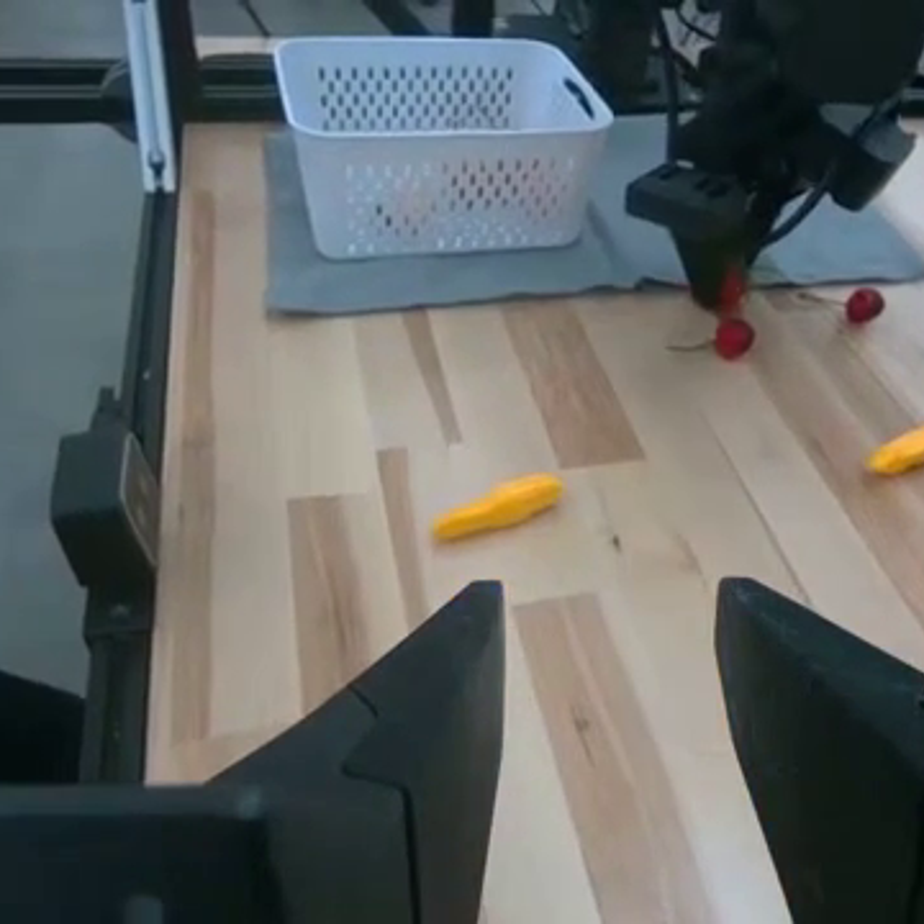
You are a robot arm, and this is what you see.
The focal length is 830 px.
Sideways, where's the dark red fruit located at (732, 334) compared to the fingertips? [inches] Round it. Right 4 in.
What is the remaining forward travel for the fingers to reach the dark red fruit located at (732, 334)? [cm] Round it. 38 cm.
